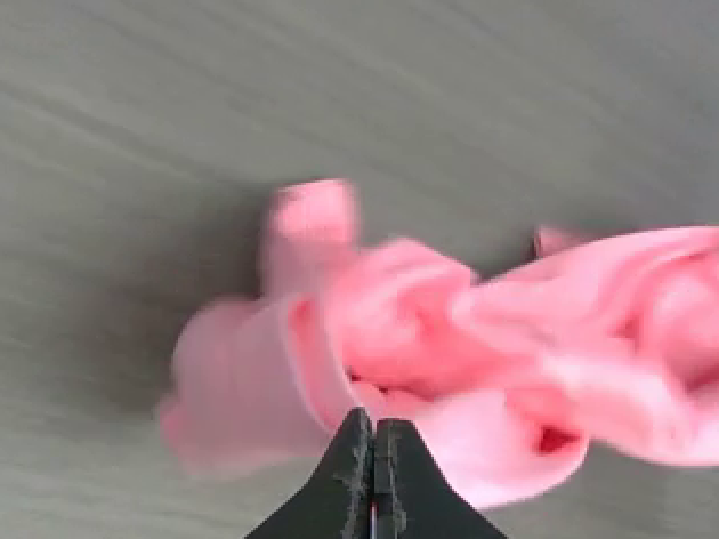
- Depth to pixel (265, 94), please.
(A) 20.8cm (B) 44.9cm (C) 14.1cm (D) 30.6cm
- (B)
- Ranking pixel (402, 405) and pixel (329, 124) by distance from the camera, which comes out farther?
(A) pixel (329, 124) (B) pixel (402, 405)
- (A)
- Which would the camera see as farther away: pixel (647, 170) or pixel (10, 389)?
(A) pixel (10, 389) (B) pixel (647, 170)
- (B)
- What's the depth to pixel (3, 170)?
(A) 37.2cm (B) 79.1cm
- (A)
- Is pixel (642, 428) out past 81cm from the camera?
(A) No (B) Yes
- (A)
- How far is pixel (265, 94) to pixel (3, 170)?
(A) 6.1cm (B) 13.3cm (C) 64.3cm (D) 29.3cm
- (B)
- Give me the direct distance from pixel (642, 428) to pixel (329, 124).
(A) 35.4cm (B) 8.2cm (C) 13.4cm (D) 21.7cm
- (D)
